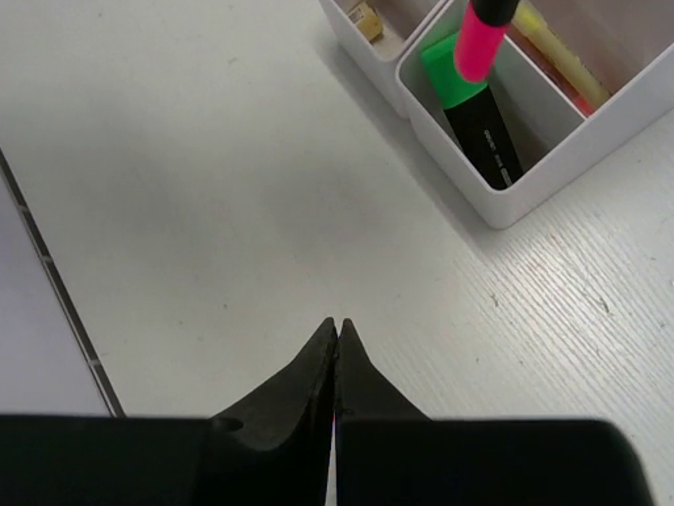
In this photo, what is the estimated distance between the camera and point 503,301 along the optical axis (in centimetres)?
30.2

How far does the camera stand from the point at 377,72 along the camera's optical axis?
0.311 metres

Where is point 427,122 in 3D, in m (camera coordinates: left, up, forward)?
(-0.048, 0.068, 0.272)

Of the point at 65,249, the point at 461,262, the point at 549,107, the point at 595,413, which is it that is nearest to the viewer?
the point at 549,107

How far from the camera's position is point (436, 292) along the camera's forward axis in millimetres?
315

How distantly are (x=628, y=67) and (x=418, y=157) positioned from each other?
0.129 m

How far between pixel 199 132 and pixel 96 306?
15.0 centimetres

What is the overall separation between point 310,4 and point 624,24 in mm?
231

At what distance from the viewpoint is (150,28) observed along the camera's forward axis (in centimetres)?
43.0

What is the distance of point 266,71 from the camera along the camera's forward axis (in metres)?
0.388

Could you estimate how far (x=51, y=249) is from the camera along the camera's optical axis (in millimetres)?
407

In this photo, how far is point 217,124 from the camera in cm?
39.0

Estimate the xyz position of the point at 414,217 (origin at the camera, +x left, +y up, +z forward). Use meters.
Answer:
(-0.050, 0.023, 0.330)

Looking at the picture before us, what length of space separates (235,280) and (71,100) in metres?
0.224

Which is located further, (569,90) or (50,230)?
(50,230)

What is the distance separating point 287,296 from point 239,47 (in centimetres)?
19.8

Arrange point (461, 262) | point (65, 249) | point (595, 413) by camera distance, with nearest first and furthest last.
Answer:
point (595, 413)
point (461, 262)
point (65, 249)

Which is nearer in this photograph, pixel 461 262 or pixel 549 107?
pixel 549 107

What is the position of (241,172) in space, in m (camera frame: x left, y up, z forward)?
(0.068, 0.057, 0.374)

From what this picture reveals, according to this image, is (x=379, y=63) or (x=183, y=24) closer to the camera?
(x=379, y=63)

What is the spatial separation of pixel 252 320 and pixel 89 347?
129 millimetres

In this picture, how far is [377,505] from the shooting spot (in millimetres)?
30

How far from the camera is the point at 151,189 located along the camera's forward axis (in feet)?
1.290
